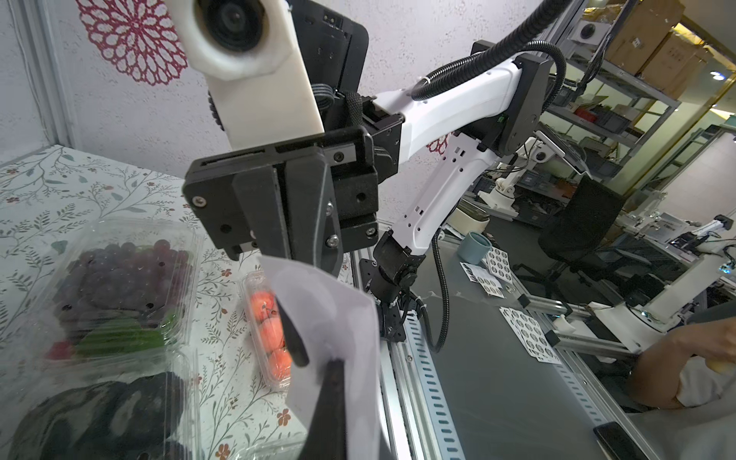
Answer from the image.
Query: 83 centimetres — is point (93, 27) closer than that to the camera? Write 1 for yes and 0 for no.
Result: 1
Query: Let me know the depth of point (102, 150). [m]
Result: Roughly 0.644 metres.
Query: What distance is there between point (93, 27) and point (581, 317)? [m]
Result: Around 1.407 metres, point to point.
